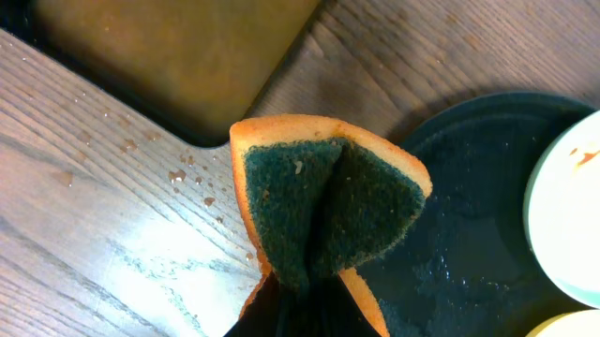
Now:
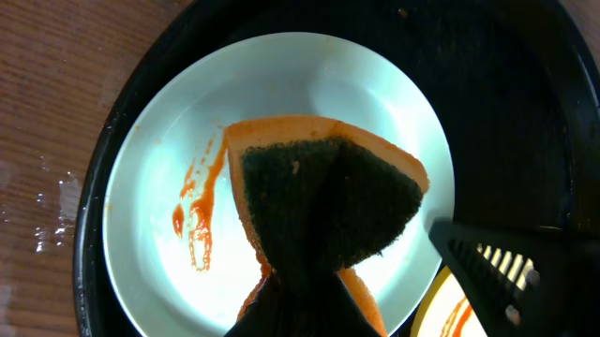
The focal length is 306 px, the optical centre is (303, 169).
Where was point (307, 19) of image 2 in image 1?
[475, 133]
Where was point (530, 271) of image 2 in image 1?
out of view
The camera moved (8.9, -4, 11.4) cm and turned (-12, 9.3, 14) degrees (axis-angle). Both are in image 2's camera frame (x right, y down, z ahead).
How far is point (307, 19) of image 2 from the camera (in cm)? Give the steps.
Match in image 1: (475, 133)
Lens distortion: small
Corrected for the turn = (475, 133) rotated by (12, -9.3, -14) degrees = (402, 36)
Disparity in x = 402 − 307 = 95 px
Pixels from centre = 402 − 303 = 99 px
Depth = (focal length × move right − pixels from centre × move ahead) ÷ disparity = (306 × 8.9 − 99 × 11.4) ÷ 95 = (2723.4 − 1128.6) ÷ 95 = 1594.8 ÷ 95 = 16.8 cm
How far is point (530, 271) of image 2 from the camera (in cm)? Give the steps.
Match in image 1: out of view, so can't triangulate
Depth by eye ≈ 13.3 cm
